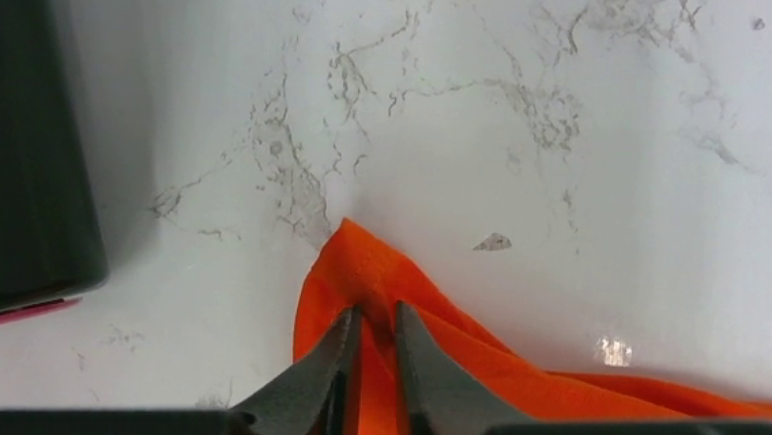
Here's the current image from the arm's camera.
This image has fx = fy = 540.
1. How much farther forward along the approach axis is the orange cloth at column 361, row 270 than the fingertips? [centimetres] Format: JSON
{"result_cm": 2.3}
